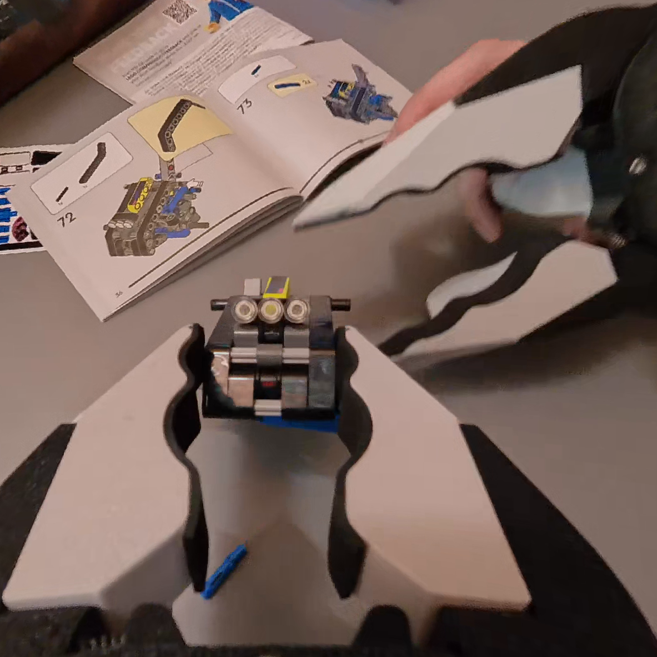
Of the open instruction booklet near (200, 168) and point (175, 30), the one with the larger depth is point (175, 30).
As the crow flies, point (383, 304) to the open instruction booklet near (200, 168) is 12.7 centimeters.
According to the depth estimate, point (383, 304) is 24.9 centimeters from the camera.
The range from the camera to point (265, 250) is 25.4 centimeters.
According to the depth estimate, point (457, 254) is 27.7 centimeters from the camera.
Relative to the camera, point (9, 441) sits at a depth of 17.5 centimeters.
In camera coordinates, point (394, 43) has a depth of 37.4 centimeters.
